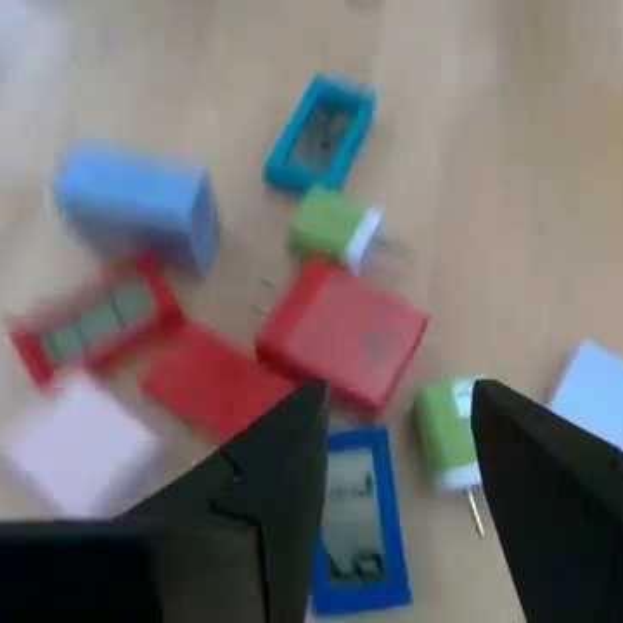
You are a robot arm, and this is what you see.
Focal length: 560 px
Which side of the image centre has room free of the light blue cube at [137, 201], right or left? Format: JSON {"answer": "right"}
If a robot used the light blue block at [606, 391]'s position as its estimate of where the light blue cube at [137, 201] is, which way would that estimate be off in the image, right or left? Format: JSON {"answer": "right"}
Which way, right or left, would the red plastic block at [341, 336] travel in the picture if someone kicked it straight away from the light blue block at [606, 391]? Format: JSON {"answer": "left"}
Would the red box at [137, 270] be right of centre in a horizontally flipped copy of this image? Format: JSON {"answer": "yes"}
